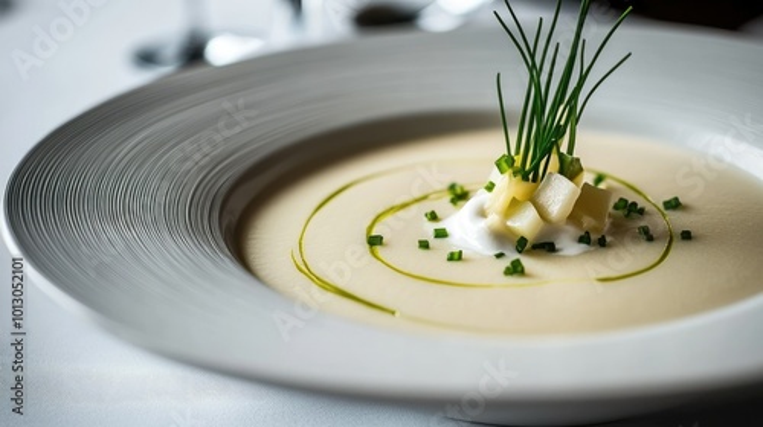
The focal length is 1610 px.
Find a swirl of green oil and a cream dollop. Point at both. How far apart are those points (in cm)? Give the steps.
Swirl of green oil: at (429, 279), depth ~ 44.6 cm
Cream dollop: at (495, 241), depth ~ 45.8 cm
Gap across the image ~ 2.2 cm
Depth gap = 45.8 - 44.6 = 1.2 cm
Straight-line distance = sqrt(gap across the image**2 + depth gap**2) = sqrt(2.2**2 + 1.2**2) = 2.5 cm
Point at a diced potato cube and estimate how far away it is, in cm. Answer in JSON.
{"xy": [556, 199], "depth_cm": 45.8}
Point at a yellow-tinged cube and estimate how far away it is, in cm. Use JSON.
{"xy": [508, 194], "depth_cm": 46.3}
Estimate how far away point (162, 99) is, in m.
0.54
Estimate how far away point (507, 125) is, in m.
0.56
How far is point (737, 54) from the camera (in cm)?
56.0
